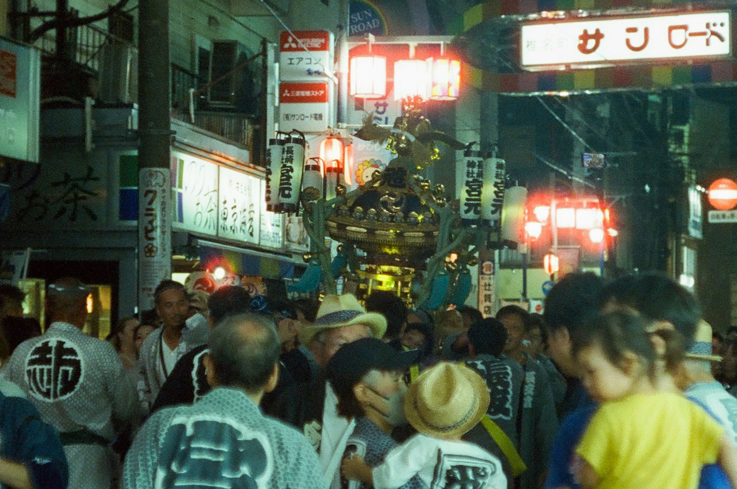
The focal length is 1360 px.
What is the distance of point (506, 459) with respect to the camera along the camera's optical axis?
30.1ft

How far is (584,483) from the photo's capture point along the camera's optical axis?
450 centimetres

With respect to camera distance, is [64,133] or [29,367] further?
[64,133]

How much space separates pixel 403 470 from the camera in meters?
5.53

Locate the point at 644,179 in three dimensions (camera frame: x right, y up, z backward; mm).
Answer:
(10356, 2419, -50801)

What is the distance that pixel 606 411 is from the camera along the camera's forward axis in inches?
174

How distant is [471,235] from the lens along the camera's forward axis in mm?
22073

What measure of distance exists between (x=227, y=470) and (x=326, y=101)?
2181 cm

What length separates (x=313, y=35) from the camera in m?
26.8

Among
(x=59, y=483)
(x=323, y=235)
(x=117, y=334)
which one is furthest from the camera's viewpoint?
(x=323, y=235)

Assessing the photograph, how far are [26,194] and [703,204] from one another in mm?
47057

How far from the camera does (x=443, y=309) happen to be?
71.3ft

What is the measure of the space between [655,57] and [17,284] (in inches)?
383

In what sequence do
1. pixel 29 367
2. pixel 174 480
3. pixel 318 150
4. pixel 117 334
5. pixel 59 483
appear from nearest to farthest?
pixel 174 480
pixel 59 483
pixel 29 367
pixel 117 334
pixel 318 150

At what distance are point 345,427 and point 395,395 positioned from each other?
0.65 m

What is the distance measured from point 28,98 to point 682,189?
42.6 metres

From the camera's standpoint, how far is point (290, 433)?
486cm

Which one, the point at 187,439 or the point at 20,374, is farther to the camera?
the point at 20,374

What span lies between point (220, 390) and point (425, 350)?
313 inches

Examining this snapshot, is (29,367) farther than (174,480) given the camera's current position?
Yes

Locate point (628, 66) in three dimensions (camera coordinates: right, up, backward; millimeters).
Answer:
(3966, 2701, -20575)

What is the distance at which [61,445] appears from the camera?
6.57m

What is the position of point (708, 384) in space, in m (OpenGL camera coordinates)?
(1.40, -0.57, -5.63)
